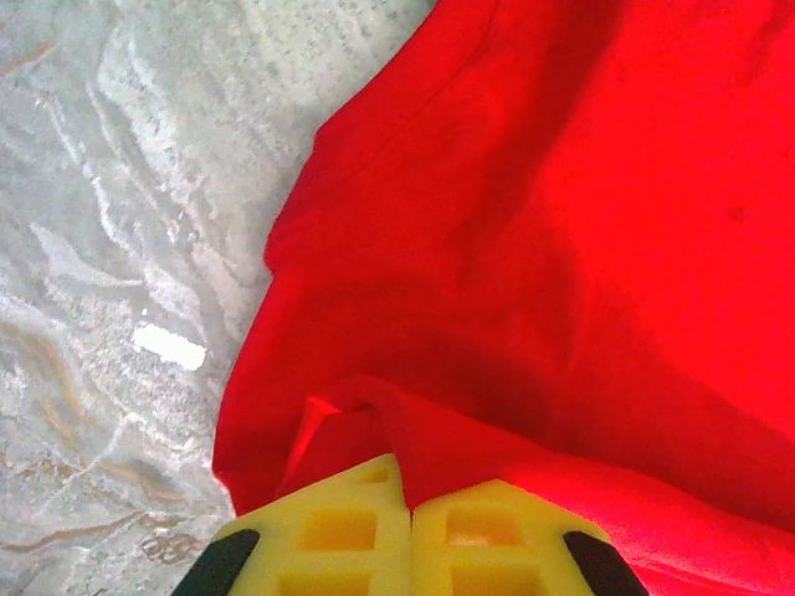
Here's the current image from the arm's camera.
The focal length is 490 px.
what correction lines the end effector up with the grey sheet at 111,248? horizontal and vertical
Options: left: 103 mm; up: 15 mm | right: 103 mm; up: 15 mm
left: 103 mm; up: 15 mm

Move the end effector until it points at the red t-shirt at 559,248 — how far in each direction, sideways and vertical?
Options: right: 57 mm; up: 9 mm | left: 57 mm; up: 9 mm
right: 57 mm; up: 9 mm

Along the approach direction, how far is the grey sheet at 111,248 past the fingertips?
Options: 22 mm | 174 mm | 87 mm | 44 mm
87 mm

